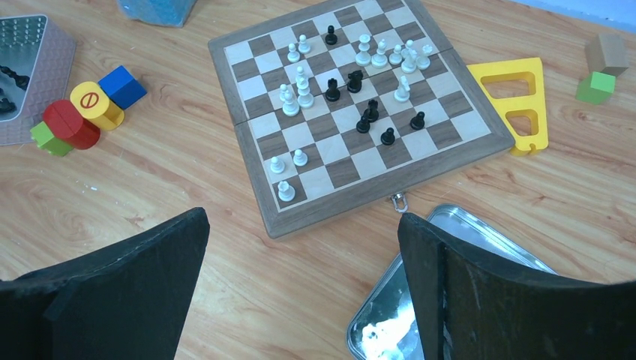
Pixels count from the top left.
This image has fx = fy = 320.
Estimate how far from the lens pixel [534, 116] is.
376 mm
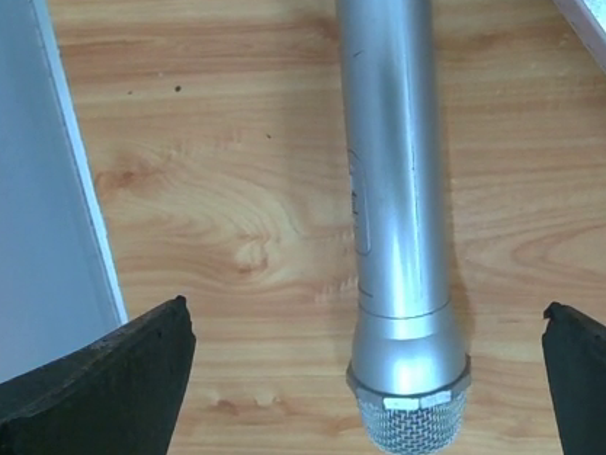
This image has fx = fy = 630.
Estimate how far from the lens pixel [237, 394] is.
307 mm
